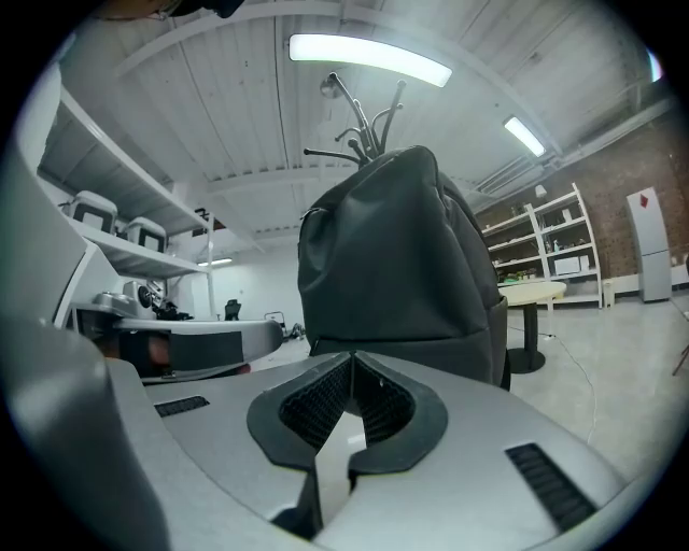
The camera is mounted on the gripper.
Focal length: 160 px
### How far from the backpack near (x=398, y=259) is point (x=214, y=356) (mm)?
175

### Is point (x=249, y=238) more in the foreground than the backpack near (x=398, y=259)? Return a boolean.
False

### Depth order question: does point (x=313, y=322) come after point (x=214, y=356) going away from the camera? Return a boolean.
True

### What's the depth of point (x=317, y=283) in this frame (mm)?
228

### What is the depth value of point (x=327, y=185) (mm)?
2360

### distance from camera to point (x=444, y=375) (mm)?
71

